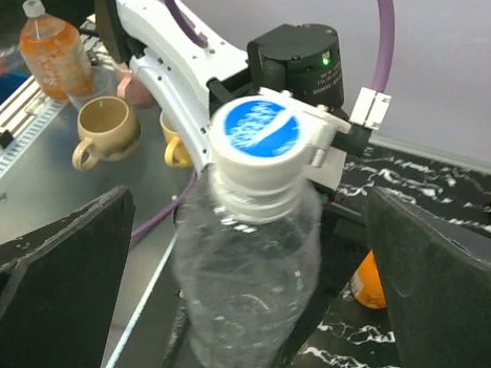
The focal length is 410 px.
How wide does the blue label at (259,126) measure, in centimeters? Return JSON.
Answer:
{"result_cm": 2.2}
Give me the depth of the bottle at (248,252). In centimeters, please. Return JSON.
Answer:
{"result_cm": 14.8}
